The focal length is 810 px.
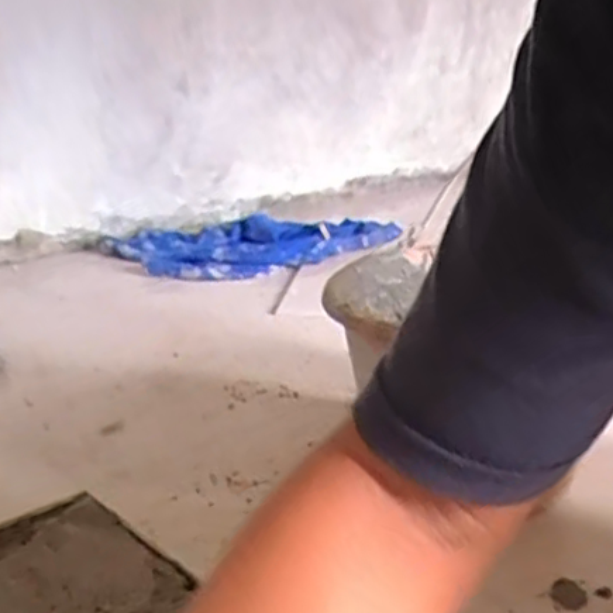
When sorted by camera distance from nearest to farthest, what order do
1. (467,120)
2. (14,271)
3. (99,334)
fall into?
(99,334), (14,271), (467,120)

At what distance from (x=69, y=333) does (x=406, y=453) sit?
40.39 inches

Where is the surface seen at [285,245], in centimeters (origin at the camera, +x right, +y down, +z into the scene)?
(-4.2, -11.9, 161.3)

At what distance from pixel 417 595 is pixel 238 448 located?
565 mm

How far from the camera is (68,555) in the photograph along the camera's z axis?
65.8cm

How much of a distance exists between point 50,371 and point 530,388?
0.923 m

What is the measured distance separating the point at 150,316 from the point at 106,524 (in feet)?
2.064

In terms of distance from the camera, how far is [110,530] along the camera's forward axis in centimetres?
69.9

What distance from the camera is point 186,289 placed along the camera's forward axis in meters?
1.442

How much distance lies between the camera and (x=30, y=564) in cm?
64.8

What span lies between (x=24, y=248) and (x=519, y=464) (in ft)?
5.091

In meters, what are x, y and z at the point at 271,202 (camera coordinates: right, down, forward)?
(-0.091, -0.267, 2.092)

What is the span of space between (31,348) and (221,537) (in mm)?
581

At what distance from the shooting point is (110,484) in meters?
0.768

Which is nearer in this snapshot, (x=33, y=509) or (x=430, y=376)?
(x=430, y=376)

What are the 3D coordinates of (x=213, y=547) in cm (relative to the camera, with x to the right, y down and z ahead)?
(-7.8, 20.1, 66.4)

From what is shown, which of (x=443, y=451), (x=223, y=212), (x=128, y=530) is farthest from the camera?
(x=223, y=212)

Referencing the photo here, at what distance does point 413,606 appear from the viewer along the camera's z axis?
0.909 feet

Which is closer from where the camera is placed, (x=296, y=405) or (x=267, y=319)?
(x=296, y=405)

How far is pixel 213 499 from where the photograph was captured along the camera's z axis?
2.431 ft

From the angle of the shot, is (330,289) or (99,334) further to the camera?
(99,334)

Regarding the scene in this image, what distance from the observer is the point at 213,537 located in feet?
2.231

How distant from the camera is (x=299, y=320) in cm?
123.5
